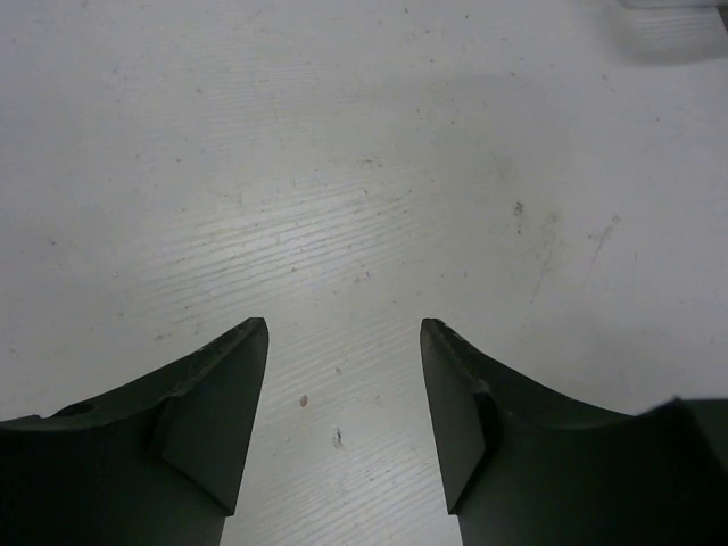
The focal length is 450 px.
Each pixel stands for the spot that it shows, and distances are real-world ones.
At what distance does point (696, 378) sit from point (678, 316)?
5.0 centimetres

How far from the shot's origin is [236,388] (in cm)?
11.7

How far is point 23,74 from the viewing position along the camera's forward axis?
21.1 centimetres

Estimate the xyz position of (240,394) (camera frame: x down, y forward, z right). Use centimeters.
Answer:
(3.2, 12.2, -3.2)

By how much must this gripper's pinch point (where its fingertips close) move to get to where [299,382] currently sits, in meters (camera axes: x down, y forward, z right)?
(0.038, 0.084, -0.025)

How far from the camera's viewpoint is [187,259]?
22.3cm

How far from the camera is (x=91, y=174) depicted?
0.702ft

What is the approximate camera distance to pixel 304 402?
0.763 feet

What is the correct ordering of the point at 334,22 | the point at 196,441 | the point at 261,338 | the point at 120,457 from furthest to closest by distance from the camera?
the point at 334,22 > the point at 261,338 > the point at 196,441 > the point at 120,457

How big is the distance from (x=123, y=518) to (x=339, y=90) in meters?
0.262

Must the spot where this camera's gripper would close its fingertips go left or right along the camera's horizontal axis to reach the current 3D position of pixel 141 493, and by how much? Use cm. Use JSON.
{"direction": "left", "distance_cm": 2.8}

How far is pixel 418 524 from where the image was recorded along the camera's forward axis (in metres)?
0.244

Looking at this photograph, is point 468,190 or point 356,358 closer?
point 356,358

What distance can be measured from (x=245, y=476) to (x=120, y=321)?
95 mm

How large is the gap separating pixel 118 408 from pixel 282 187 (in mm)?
190

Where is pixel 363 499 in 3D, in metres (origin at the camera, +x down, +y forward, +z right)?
(0.117, 0.235, 0.004)

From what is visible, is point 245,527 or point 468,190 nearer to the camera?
point 245,527

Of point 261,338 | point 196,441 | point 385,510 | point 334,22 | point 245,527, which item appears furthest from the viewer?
point 334,22

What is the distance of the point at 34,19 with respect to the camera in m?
0.217

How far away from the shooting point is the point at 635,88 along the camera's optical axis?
1.294 ft

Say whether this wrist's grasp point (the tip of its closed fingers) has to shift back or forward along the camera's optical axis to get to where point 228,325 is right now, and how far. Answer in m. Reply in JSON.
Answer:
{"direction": "forward", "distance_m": 0.075}

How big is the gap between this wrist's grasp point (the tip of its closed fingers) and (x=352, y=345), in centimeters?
10.1

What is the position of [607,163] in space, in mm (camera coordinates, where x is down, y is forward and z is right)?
(-95, 360, 207)

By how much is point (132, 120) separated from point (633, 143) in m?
0.386

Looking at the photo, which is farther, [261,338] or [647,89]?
[647,89]

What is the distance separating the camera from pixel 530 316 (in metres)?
0.300

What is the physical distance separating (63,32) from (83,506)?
25.1cm
